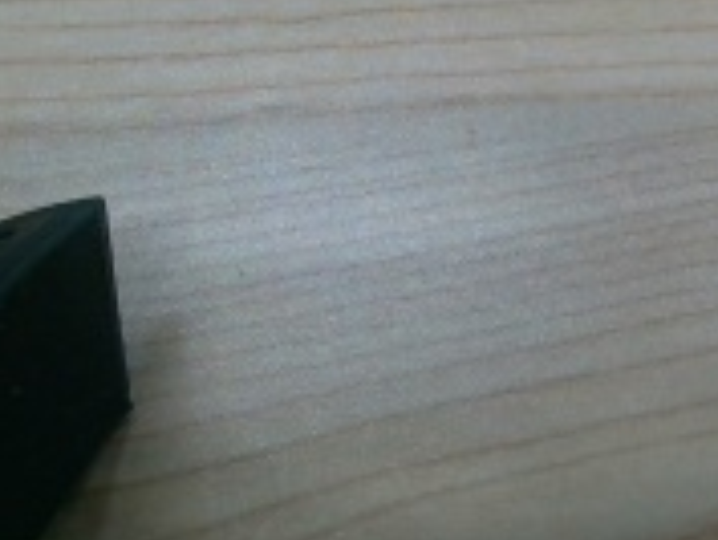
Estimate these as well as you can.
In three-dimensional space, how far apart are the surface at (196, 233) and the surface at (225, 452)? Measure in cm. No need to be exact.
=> about 3 cm
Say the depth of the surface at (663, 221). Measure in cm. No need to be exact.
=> about 10 cm
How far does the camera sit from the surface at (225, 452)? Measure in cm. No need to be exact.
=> about 10 cm
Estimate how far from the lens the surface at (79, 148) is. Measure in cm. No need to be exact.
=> about 12 cm
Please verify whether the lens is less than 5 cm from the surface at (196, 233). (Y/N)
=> N
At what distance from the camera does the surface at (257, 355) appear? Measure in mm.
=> about 103 mm
